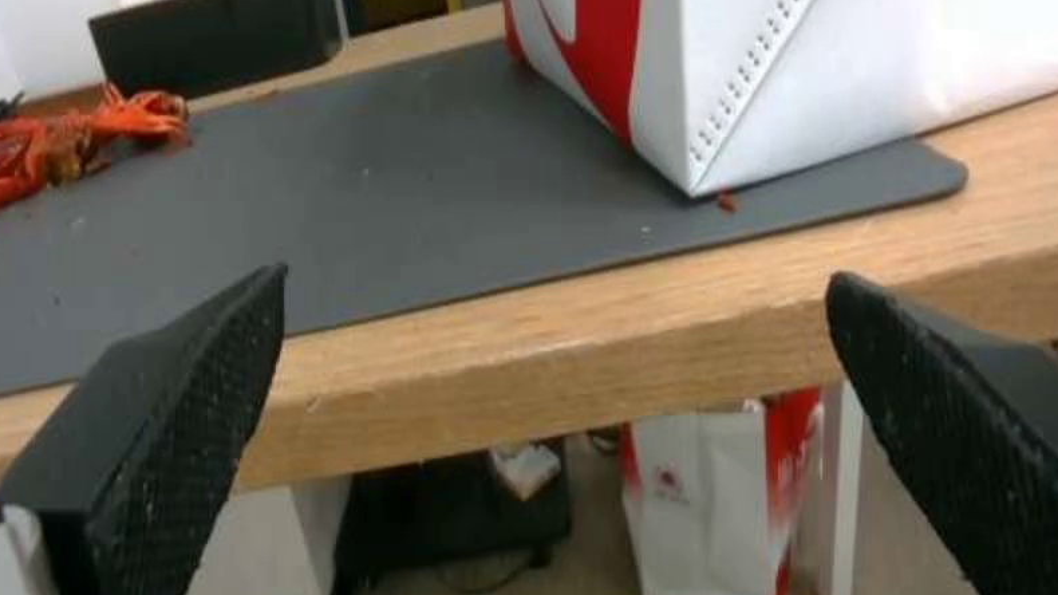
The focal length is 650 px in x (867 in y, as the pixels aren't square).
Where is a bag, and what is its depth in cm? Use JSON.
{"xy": [713, 484], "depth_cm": 95.2}
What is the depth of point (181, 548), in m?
0.085
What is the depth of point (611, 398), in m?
0.182
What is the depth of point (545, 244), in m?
0.226
